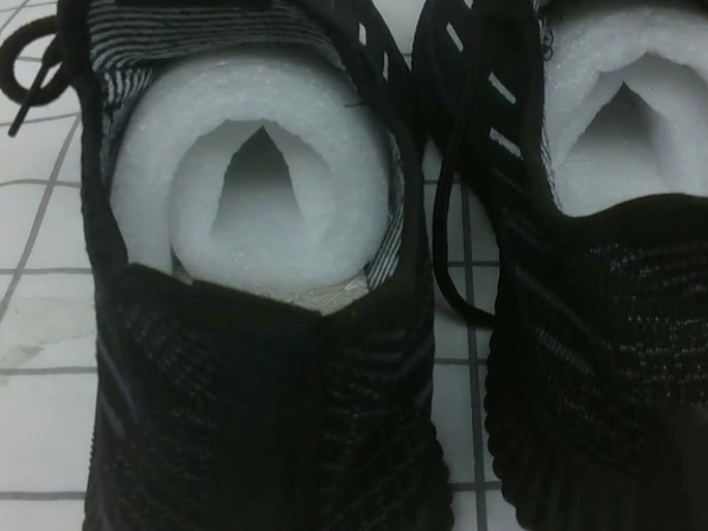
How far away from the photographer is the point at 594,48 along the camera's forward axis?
0.257 meters

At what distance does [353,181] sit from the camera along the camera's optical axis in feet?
0.876

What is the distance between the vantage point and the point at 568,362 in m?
0.221

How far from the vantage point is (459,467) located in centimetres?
26.7

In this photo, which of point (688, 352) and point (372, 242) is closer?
point (688, 352)

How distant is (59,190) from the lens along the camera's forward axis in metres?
0.381

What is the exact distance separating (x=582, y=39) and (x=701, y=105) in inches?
1.64

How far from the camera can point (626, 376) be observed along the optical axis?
0.204m

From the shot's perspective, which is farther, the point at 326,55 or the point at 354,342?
the point at 326,55

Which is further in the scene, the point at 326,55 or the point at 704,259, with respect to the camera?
the point at 326,55

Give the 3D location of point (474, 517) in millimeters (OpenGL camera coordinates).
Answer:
(33, -69, -256)

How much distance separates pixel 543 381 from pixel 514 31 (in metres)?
0.093

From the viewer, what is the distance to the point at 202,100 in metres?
0.251

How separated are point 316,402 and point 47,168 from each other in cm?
24.9

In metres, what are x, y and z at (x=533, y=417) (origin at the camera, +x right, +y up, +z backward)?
(0.046, -0.039, -0.239)

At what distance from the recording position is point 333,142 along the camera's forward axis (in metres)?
0.262

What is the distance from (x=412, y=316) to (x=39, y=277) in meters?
0.188

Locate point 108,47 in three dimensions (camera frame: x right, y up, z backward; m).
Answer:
(-0.062, 0.056, -0.240)

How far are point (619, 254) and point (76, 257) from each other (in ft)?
0.727

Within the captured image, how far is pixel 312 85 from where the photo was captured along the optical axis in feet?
0.841

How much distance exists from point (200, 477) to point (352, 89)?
119 millimetres
